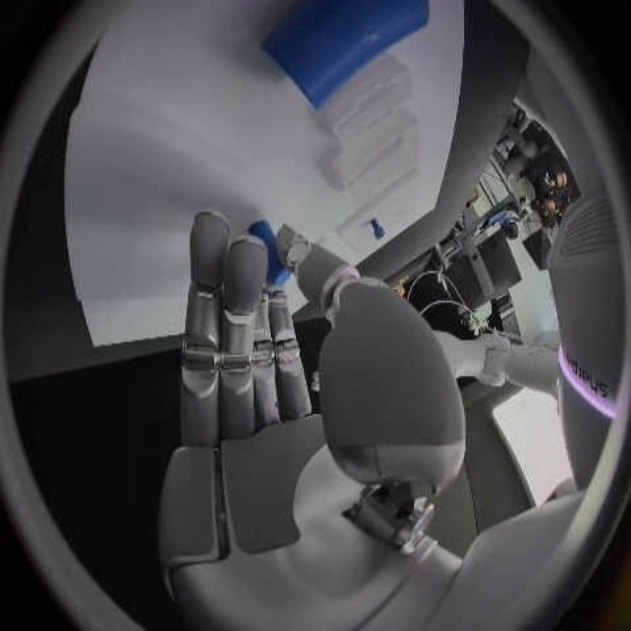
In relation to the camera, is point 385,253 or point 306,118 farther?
point 385,253

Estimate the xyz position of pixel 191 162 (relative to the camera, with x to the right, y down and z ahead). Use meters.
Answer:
(-0.061, -0.063, 0.065)

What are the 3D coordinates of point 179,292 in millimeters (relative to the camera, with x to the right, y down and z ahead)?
(-129, -17, 145)

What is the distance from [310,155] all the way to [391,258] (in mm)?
407

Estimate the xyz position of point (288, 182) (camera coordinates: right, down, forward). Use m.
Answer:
(-0.015, -0.074, 0.110)

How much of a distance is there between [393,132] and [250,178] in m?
0.108

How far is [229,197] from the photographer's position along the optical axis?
0.319 feet

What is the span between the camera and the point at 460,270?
927 mm

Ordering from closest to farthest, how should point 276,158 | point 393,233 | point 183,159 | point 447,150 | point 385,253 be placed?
point 183,159, point 276,158, point 447,150, point 393,233, point 385,253

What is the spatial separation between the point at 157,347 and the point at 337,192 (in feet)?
1.001

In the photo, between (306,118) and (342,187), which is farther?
(342,187)

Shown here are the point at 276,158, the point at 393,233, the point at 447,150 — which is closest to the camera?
the point at 276,158

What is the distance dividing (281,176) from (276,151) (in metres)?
0.018

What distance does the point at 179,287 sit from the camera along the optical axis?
0.140 metres

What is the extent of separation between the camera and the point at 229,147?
71mm

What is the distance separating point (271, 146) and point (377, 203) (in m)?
0.136

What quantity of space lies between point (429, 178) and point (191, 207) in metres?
0.248

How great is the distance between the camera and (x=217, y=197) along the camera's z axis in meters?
0.093

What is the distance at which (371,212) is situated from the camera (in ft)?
0.612

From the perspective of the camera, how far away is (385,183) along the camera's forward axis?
0.490ft

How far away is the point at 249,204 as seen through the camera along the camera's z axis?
0.110 meters

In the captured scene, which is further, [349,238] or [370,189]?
[349,238]

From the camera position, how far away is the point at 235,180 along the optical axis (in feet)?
0.295
